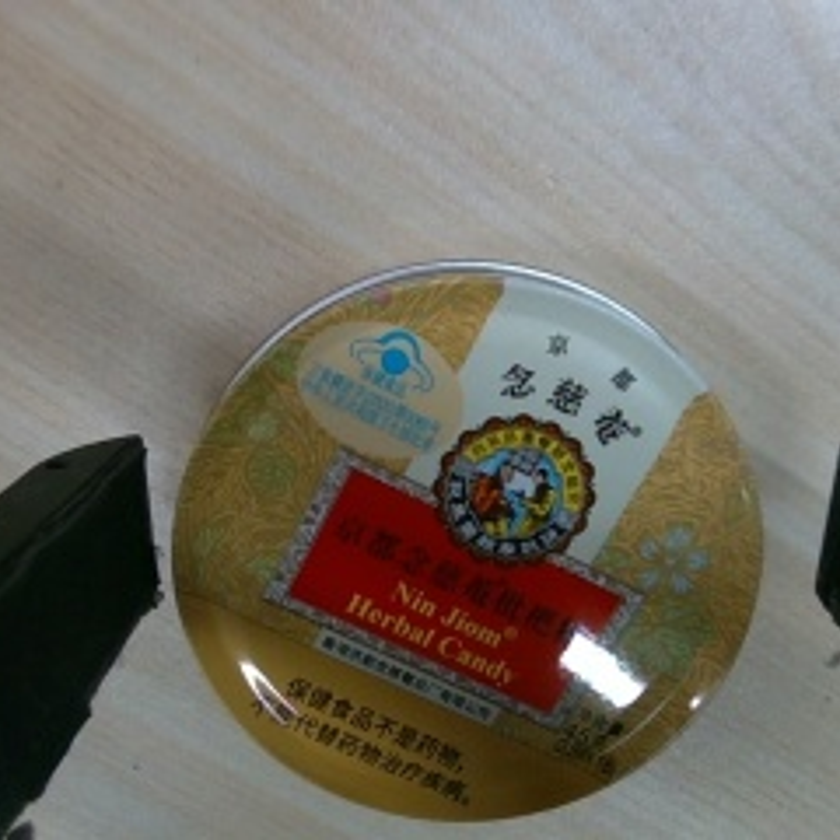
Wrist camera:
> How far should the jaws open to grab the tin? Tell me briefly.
About 69 mm.
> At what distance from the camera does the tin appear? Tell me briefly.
89 mm from the camera.
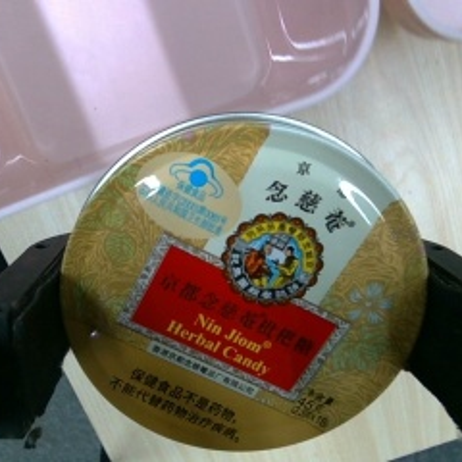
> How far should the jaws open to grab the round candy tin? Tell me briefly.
About 61 mm.
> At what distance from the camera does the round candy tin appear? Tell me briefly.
69 mm from the camera.
